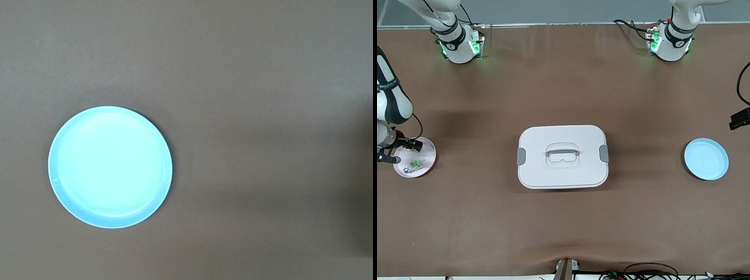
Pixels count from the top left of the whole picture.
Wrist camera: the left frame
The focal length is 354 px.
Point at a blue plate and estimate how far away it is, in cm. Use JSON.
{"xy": [110, 167], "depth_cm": 54.0}
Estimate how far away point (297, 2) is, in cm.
49.4
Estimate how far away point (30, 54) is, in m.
0.511
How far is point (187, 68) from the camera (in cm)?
51.4
